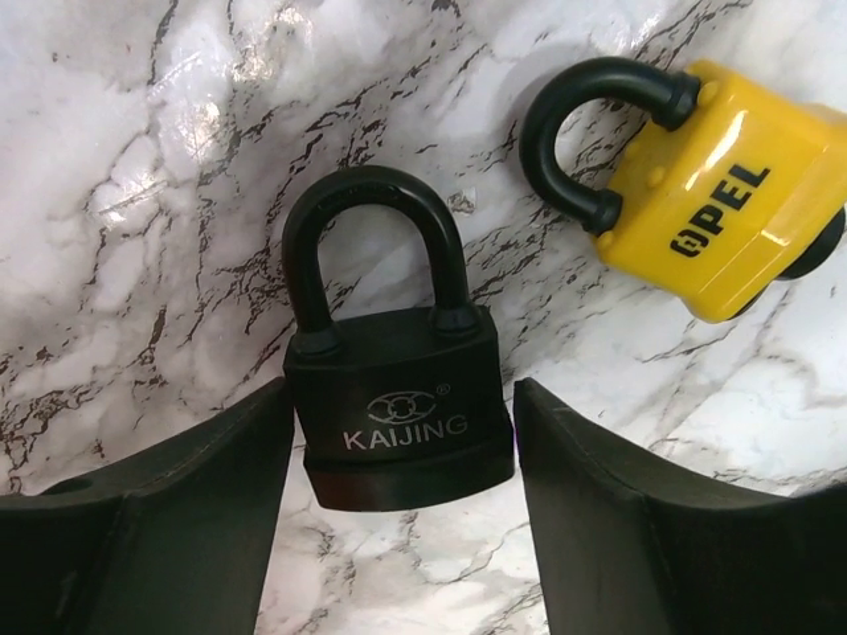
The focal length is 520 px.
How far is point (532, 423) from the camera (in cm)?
12.3
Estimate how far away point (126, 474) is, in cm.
8.1
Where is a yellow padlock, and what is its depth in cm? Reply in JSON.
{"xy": [721, 201], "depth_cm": 10.3}
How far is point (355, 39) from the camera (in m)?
0.106
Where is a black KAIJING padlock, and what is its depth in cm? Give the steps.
Position in the image: (399, 389)
Edge pixels: (284, 359), (490, 315)
Span in pixels = sqrt((490 - 284)^2 + (359 - 315)^2) = 211 px
Actual span ≈ 5.2 cm
Distance = focal length * actual span / span in pixels = 520 * 5.2 / 211 = 12.8 cm
